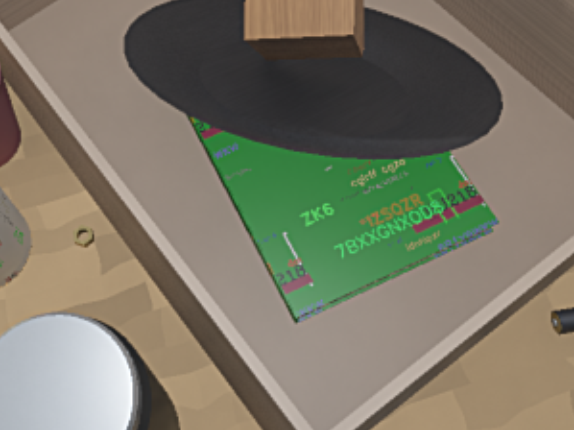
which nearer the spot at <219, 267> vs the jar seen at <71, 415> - the jar seen at <71, 415>
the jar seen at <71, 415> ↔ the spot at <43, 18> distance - 0.37 m
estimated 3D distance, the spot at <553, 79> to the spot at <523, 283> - 0.25 m
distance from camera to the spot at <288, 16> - 0.44 m
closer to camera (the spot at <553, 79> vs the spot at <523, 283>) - the spot at <523, 283>
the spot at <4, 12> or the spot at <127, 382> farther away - the spot at <4, 12>
